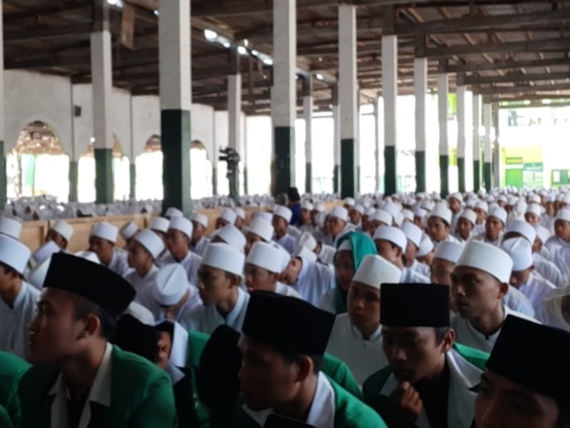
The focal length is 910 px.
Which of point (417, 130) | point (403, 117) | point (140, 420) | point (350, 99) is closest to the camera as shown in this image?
point (140, 420)

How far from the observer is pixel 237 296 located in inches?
199

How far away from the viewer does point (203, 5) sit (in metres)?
18.5

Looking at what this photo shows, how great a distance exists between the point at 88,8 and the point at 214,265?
50.0 feet

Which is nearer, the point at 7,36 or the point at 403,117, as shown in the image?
the point at 7,36

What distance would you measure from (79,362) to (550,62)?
1078 inches

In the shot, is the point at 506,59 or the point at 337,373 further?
the point at 506,59

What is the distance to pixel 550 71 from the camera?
111 feet

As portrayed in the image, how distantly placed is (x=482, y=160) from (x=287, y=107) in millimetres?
25484

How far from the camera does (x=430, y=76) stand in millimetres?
34109

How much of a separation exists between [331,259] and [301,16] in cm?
1445

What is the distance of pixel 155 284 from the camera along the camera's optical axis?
5.55 m

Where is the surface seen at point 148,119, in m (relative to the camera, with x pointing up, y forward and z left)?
(3.44, 33.01, 4.95)

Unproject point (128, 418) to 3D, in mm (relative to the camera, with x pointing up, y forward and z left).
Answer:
(-607, 2699, 465)

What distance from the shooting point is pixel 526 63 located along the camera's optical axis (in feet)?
95.8

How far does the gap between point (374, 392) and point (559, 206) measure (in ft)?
43.5

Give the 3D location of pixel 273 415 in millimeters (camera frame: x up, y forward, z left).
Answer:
(-552, 2500, 31)

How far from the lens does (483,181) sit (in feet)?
132

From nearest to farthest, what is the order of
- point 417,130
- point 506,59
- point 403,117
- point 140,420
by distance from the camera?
1. point 140,420
2. point 417,130
3. point 506,59
4. point 403,117

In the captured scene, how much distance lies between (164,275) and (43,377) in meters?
2.64

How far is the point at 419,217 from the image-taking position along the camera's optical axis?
12522 mm

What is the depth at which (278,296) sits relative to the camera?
2.78 metres
